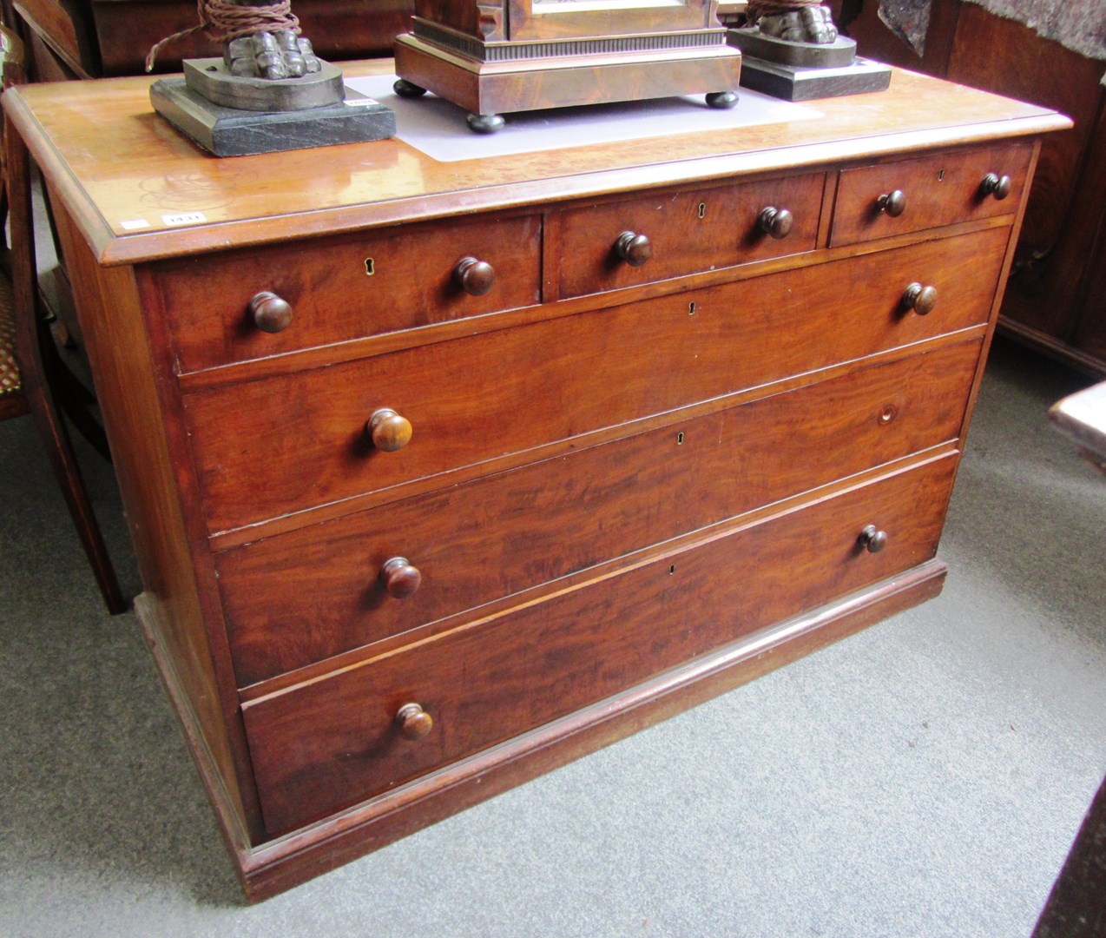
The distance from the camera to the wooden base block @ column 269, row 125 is 5.8 feet.
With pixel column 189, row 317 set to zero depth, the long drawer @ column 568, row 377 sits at 0.9 feet.
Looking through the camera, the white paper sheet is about 6.4 feet away.
